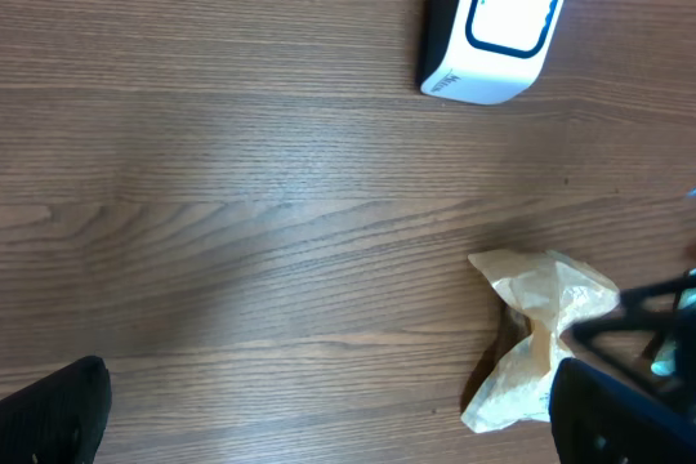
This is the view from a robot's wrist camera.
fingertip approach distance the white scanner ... 28.9 centimeters
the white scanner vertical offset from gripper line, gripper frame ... up: 6.9 centimeters
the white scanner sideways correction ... right: 12.6 centimeters
